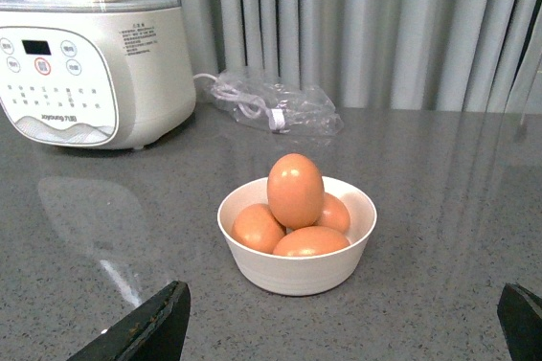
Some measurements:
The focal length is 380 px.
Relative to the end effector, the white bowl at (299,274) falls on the left.
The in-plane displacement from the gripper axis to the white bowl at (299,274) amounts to 0.014 m left and 0.093 m down.
